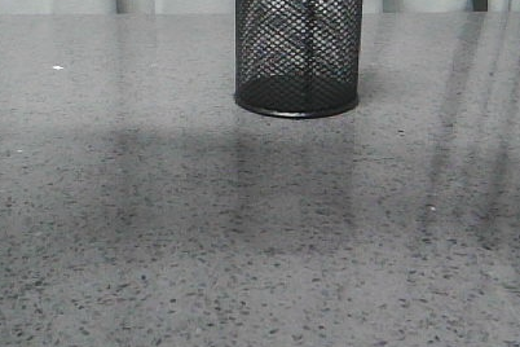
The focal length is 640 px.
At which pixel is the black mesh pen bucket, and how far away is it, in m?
(304, 65), 0.370 m
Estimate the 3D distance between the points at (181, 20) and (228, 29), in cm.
5.0
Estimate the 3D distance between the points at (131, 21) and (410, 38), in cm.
31.6
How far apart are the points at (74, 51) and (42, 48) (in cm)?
6.6
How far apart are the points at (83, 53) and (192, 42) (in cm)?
11.7
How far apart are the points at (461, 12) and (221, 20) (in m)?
0.268
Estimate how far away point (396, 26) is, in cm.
71.9
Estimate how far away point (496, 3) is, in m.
0.682
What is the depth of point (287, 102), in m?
0.379
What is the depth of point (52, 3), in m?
0.670
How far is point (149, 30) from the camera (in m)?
0.718
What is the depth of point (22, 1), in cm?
70.3
